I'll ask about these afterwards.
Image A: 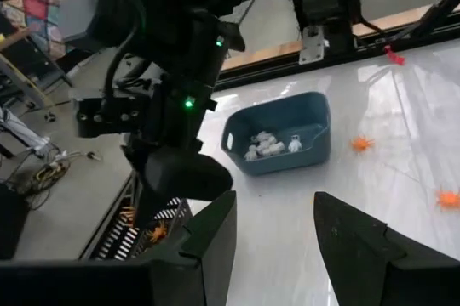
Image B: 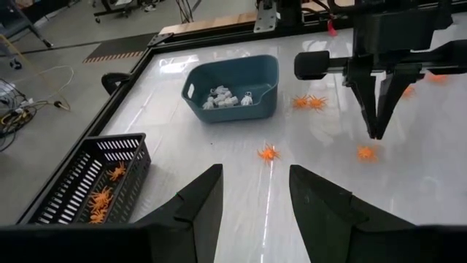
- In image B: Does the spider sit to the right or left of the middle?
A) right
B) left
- B)
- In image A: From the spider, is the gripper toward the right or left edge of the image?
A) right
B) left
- B)
